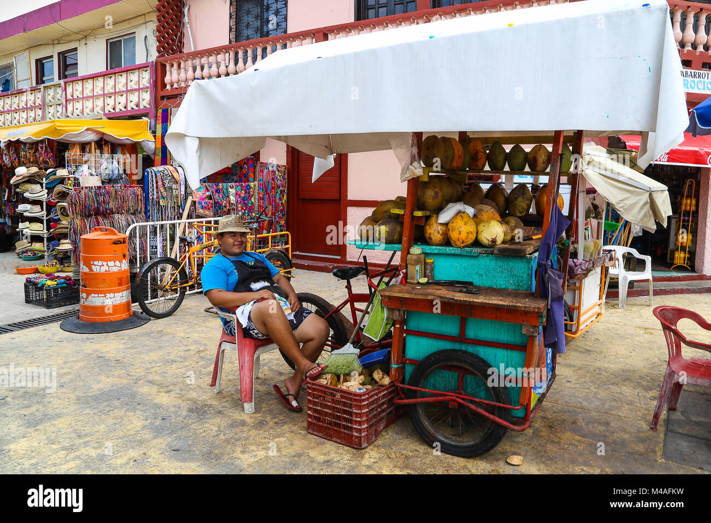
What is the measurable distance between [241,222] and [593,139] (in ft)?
13.7

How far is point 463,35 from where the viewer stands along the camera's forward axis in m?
2.80

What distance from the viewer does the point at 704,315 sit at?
736 centimetres

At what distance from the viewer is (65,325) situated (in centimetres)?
648

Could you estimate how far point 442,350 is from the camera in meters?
3.47

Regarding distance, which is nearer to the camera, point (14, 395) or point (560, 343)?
point (560, 343)

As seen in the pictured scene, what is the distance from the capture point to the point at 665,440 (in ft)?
12.1

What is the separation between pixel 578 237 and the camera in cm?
576

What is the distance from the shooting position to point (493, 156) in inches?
166

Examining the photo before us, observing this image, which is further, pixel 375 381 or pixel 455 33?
pixel 375 381

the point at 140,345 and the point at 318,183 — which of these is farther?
the point at 318,183

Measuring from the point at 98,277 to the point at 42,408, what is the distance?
2.54 m

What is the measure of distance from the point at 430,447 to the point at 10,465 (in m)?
2.73

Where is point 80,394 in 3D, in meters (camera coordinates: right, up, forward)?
(-2.36, -1.14, 4.40)

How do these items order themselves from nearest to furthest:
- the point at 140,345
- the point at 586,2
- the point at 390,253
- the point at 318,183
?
the point at 586,2 < the point at 140,345 < the point at 390,253 < the point at 318,183

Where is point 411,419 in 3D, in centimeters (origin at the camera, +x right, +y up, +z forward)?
(39, -111, 359)

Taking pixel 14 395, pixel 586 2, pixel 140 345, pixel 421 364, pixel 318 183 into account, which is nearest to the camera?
pixel 586 2

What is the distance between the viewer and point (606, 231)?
8.60m

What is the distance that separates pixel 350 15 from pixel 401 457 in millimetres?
9496

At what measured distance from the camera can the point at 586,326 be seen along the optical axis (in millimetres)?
6090

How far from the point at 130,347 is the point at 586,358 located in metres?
5.01

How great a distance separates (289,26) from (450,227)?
950 centimetres

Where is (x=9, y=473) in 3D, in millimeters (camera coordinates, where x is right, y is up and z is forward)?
(-2134, -1308, 3158)
